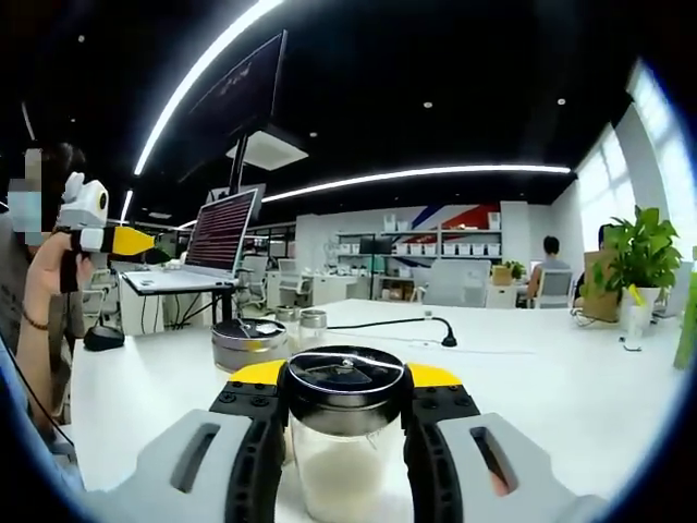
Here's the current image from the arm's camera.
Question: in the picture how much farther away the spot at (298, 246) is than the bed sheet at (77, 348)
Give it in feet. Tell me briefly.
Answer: This photo doesn't show any bed sheet.

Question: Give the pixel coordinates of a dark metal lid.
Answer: (344, 430)

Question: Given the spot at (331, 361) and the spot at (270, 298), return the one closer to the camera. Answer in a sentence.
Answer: Comparing the spot at (331, 361) with the spot at (270, 298), the nearer to the camera is the spot at (331, 361).

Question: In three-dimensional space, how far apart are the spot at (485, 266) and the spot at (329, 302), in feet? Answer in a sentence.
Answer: distance from the spot at (485, 266) to the spot at (329, 302) is roughly 8.4ft

